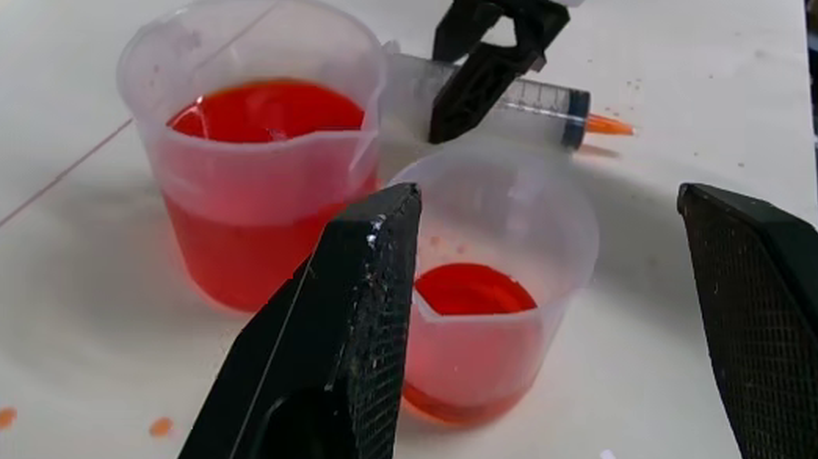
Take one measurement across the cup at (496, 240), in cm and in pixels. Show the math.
Real size ~ 10.8 cm
Edges: (491, 146), (507, 410)
Size in the image = sqrt((507 - 491)**2 + (410 - 146)**2) = 264 px
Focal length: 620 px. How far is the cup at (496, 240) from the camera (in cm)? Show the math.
Depth = focal length * real size / size in the image = 620 * 10.8 / 264 = 25.4 cm
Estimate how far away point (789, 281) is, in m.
0.068
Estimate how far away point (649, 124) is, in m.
0.409
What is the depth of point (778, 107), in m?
0.448
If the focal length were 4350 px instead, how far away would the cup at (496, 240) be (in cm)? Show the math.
Depth = focal length * real size / size in the image = 4350 * 10.8 / 264 = 178.0 cm
